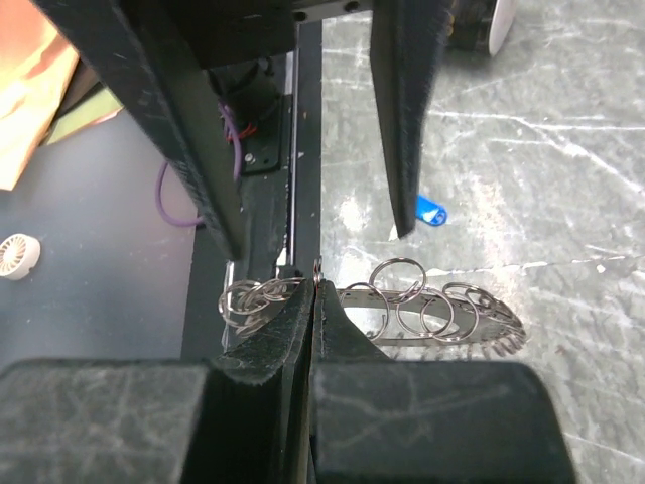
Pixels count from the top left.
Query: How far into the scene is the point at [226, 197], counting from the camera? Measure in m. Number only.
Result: 0.136
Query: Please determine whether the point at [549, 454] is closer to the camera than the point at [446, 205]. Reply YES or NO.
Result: YES
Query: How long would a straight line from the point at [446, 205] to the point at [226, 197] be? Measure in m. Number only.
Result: 0.308
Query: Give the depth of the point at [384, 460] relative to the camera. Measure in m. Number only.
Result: 0.029
